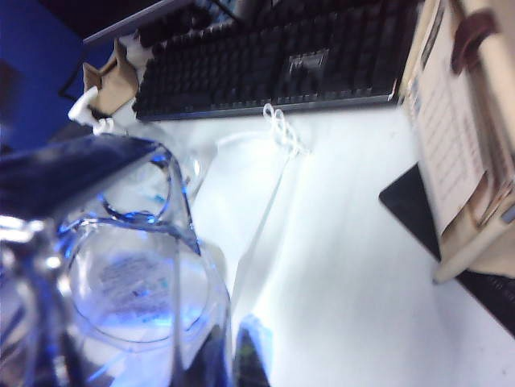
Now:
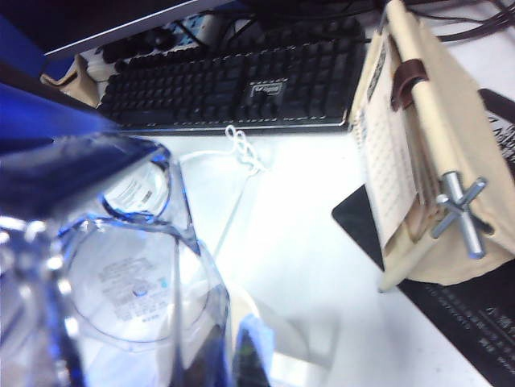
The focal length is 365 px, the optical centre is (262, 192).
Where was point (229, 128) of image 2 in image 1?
[267, 107]
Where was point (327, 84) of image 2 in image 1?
[373, 52]
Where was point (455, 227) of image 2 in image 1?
out of view
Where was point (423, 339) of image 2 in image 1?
[486, 337]
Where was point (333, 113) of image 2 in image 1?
[381, 84]
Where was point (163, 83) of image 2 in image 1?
[200, 64]
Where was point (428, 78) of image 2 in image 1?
[500, 31]
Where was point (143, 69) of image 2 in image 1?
[180, 51]
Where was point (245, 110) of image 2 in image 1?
[283, 87]
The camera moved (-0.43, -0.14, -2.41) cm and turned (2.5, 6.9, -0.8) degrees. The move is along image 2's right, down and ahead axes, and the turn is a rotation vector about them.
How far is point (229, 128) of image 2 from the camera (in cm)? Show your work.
Match in image 1: (267, 107)
Lens distortion: small
Corrected for the turn = (267, 107) rotated by (-2.5, -6.9, 0.8) degrees = (224, 123)
Shift in x = 224 - 229 = -5 px, too small to triangulate
Estimated depth: about 46.6 cm
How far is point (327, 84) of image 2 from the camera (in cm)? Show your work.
Match in image 1: (373, 52)
Lens distortion: small
Corrected for the turn = (373, 52) rotated by (-2.5, -6.9, 0.8) degrees = (327, 75)
Shift in y = 75 - 84 = -9 px, too small to triangulate
Estimated depth: about 41.3 cm
